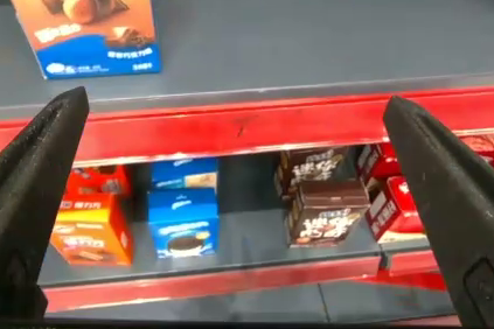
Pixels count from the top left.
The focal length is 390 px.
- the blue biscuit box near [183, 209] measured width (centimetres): 9.7
